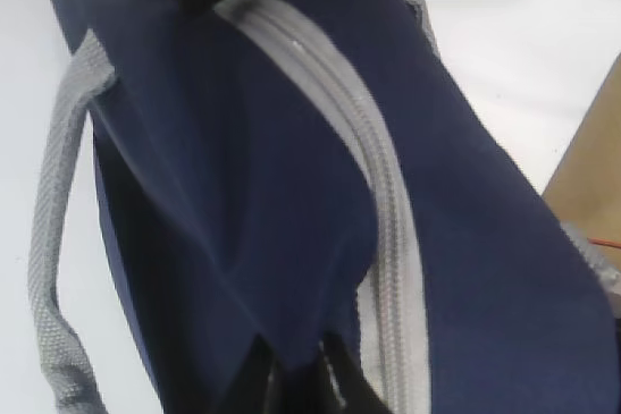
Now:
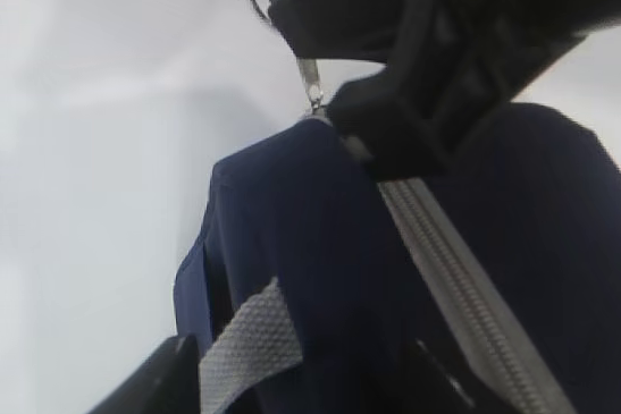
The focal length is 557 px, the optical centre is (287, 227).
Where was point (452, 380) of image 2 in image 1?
on the gripper
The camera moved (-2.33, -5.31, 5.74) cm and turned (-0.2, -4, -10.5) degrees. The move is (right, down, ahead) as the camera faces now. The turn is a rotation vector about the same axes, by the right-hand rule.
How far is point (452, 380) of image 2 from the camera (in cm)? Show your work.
Same point in image 1: it moves with the camera, so can't triangulate
Estimated depth ≈ 9.5 cm
